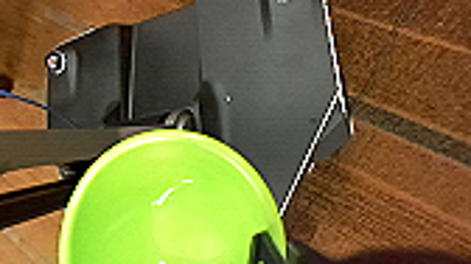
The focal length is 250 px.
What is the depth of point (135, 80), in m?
0.569
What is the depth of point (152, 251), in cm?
16.3
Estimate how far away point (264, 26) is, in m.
0.439
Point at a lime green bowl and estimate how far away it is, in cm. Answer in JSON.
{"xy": [172, 206], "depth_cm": 16.9}
